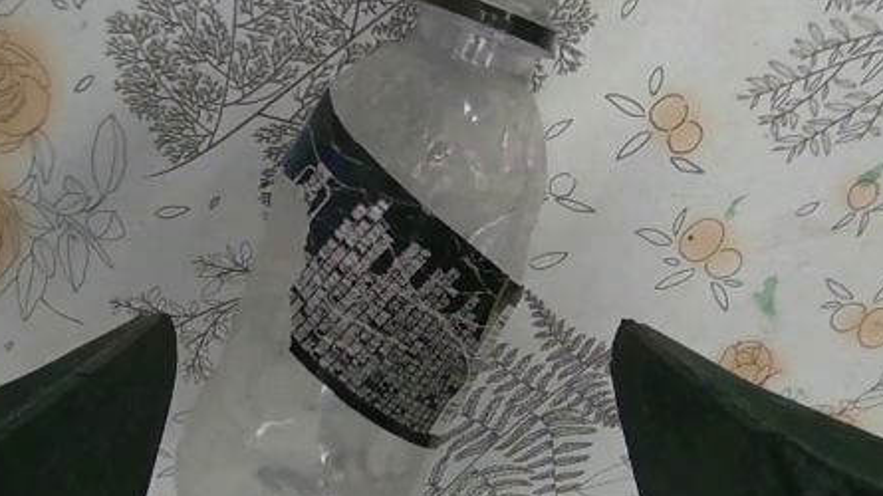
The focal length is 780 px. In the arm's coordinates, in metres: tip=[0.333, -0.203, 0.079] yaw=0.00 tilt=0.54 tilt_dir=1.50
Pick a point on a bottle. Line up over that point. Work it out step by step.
Bottle: pixel (391, 256)
Where the gripper would land: (393, 335)
Error right in the picture ≈ 0.000 m
Error up in the picture ≈ 0.016 m
Picture right, in the arm's axes = (cos(yaw), sin(yaw)) = (cos(0.00), sin(0.00)) = (1.000, 0.000)
Picture up, in the arm's axes = (-sin(yaw), cos(yaw)) = (0.000, 1.000)
Move = error right × picture right + error up × picture up = 0.000 × (1.000, 0.000) + 0.016 × (0.000, 1.000) = (0.000, 0.016) m
New position = tip + move = (0.333, -0.203) + (0.000, 0.016) = (0.333, -0.187) m
Distance to move = √(0.000² + 0.016²) = 0.016 m
Already lined up (within 0.02 m)? 0.016 < 0.02, so yes
